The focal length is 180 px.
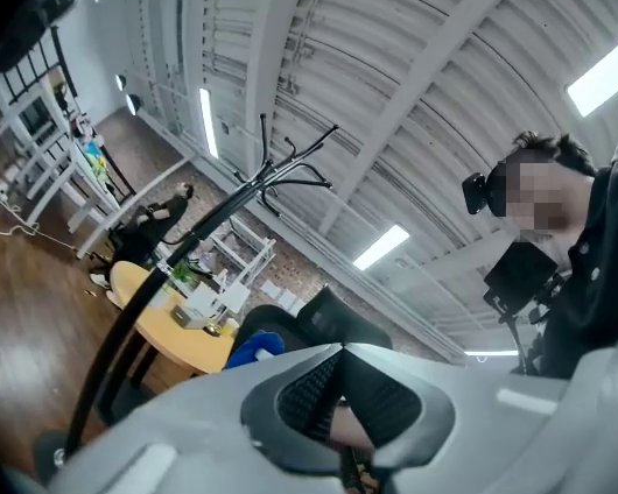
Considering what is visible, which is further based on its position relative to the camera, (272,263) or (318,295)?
(272,263)

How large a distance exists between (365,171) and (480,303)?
2803 mm

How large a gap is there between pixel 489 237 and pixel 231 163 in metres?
4.57

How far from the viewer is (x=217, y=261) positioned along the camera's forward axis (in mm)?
2938

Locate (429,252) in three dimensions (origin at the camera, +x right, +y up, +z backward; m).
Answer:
(1.708, -0.065, -2.149)

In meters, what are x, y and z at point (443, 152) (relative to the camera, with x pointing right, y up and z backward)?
(1.232, 0.929, -1.259)

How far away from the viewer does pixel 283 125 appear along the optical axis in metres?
2.27

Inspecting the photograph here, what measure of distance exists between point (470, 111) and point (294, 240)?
3081mm

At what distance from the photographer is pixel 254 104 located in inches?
73.17

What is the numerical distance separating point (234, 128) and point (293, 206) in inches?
69.12

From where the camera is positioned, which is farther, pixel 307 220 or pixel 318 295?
pixel 307 220

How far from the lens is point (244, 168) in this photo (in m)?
3.36

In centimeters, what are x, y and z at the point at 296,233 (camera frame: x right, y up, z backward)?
(-23.7, 25.7, -339.4)

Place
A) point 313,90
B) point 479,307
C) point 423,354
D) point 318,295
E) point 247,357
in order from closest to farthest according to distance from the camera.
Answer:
point 247,357, point 318,295, point 313,90, point 479,307, point 423,354

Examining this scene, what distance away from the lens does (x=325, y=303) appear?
0.45 m

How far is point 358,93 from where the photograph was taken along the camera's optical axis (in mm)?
1402

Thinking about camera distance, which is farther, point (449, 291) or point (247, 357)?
point (449, 291)

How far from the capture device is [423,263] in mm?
2364

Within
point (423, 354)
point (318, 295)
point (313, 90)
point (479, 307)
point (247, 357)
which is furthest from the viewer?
point (423, 354)

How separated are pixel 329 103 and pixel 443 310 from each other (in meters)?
3.73

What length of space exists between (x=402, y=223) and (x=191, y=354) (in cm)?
245.2

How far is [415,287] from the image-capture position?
264.7 cm

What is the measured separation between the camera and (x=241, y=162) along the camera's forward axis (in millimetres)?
3266
